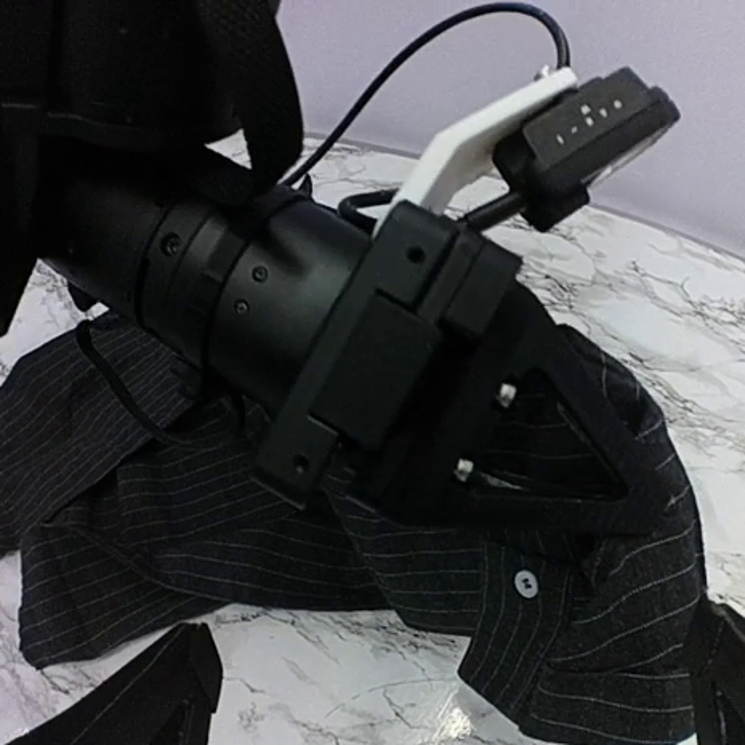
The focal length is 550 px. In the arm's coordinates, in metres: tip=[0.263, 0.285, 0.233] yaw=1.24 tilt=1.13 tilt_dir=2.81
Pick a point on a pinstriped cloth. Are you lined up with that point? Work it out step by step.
Pinstriped cloth: at (141, 535)
Going straight down, the gripper lands at: (448, 725)
Gap right in the picture ≈ -0.203 m
Gap up in the picture ≈ 0.108 m
Picture right, in the arm's axes = (cos(yaw), sin(yaw)) = (cos(1.24), sin(1.24)) = (0.325, 0.946)
Picture up, in the arm's axes = (-sin(yaw), cos(yaw)) = (-0.946, 0.325)
Move = gap right · picture right + gap up · picture up = -0.203 · (0.325, 0.946) + 0.108 · (-0.946, 0.325) = (-0.168, -0.157) m
Target = tip + move = (0.263, 0.285) + (-0.168, -0.157) = (0.095, 0.128) m
Length of the move = √((-0.168)² + (-0.157)²) = 0.230 m
Lined up (within 0.02 m)? 0.230 ≥ 0.02, so no
